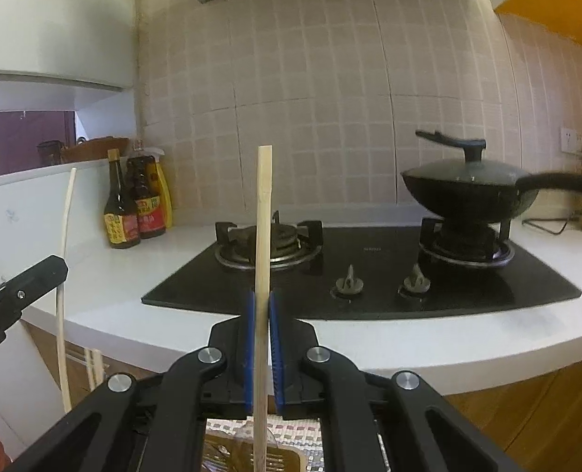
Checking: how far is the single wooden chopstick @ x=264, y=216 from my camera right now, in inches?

5.4 inches

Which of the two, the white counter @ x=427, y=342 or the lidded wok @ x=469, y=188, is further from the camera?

the lidded wok

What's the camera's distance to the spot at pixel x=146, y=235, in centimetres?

75.4 centimetres

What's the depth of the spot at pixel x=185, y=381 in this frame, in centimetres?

6.4 centimetres

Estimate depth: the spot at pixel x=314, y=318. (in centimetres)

35.2 centimetres

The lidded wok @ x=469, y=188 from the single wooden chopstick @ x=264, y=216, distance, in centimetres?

38.9 centimetres

